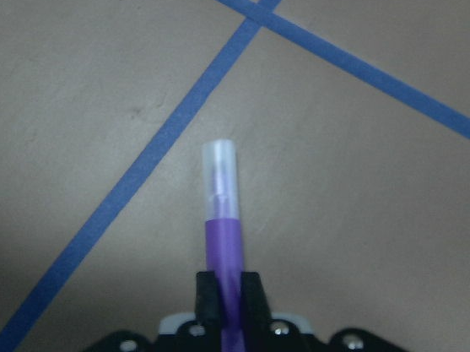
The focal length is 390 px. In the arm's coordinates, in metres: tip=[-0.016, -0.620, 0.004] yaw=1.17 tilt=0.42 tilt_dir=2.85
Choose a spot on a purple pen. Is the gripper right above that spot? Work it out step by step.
Purple pen: at (223, 225)
Where the gripper would land: (231, 290)
Offset right in the image ≈ -0.003 m
Offset up in the image ≈ 0.026 m
Image right, in the arm's axes = (cos(yaw), sin(yaw)) = (cos(1.17), sin(1.17)) = (0.390, 0.921)
Image up, in the arm's axes = (-sin(yaw), cos(yaw)) = (-0.921, 0.390)
Move = offset right × image right + offset up × image up = -0.003 × (0.390, 0.921) + 0.026 × (-0.921, 0.390) = (-0.025, 0.007) m
New position = tip + move = (-0.016, -0.620) + (-0.025, 0.007) = (-0.041, -0.613) m
Distance to move = √((-0.025)² + 0.007²) = 0.026 m
Lined up (within 0.02 m)? 0.026 ≥ 0.02, so no
